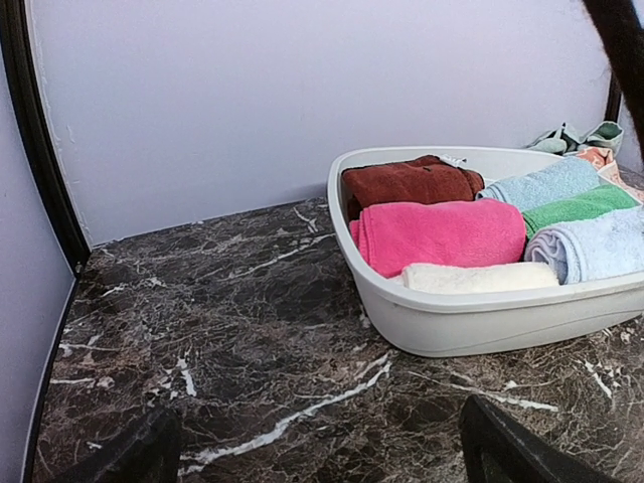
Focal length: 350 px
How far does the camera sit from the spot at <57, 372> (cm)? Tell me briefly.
The camera is separated from the spot at <57, 372> by 22.6 cm.

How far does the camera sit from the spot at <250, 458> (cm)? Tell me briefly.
The camera is separated from the spot at <250, 458> by 17.9 cm.

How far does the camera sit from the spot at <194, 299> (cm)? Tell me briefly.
The camera is separated from the spot at <194, 299> by 30.8 cm.

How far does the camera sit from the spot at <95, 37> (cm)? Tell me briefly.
The camera is separated from the spot at <95, 37> by 30.8 cm.

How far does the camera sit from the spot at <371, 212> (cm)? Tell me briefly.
The camera is separated from the spot at <371, 212> by 27.7 cm.

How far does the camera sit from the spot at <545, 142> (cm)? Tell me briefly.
The camera is separated from the spot at <545, 142> by 52.5 cm.

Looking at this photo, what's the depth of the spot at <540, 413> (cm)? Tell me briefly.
Relative to the camera, the spot at <540, 413> sits at a depth of 18.2 cm.

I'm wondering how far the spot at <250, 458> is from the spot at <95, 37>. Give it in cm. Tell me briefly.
Straight-line distance, the spot at <95, 37> to the spot at <250, 458>: 45.9 cm.

